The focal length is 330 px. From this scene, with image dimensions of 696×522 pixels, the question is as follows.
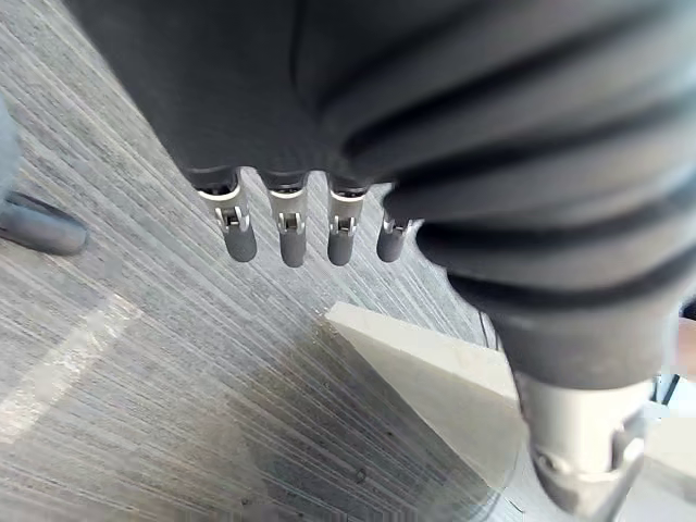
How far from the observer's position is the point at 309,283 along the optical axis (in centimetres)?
69.7

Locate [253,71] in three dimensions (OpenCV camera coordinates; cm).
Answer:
(-1.7, -3.3, 5.6)

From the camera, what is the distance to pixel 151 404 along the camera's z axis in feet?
1.857

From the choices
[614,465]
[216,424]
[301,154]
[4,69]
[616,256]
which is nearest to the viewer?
[616,256]

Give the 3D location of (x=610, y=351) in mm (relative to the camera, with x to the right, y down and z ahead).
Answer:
(52, 17, 69)

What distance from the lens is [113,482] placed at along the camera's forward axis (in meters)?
0.545

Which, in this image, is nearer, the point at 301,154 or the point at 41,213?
the point at 301,154

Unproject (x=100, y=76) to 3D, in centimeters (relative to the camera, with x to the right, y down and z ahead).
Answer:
(-38.3, -28.5, 49.5)

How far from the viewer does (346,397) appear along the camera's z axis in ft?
2.567

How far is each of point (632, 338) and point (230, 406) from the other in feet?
2.258

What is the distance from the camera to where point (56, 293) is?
0.493 meters

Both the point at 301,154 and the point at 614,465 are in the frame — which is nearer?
the point at 301,154

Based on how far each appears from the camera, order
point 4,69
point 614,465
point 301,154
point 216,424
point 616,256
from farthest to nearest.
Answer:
point 216,424 → point 4,69 → point 614,465 → point 301,154 → point 616,256

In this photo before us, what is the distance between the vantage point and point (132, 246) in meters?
0.538

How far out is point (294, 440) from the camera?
0.717 meters

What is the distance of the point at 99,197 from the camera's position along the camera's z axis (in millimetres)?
510

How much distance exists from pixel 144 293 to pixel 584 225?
634 millimetres

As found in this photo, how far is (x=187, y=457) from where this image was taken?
602mm

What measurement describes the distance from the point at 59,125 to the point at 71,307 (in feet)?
0.869

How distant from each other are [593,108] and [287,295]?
659 millimetres

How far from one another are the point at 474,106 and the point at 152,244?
2.026ft

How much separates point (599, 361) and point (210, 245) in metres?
0.610
